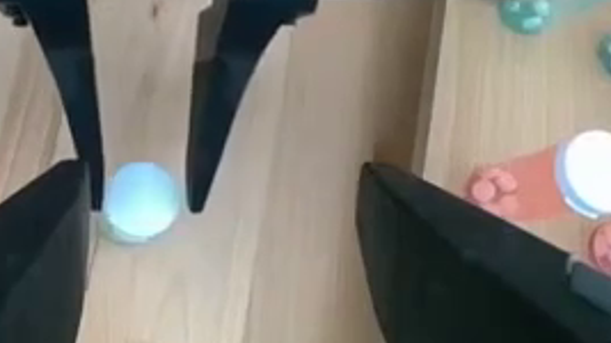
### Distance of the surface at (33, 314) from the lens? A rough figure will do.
0.07 m

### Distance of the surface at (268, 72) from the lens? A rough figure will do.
0.34 m

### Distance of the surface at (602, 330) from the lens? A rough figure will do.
0.07 m

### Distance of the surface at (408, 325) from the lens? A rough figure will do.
0.10 m

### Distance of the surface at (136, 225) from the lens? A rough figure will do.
0.25 m

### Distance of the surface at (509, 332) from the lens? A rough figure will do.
0.08 m

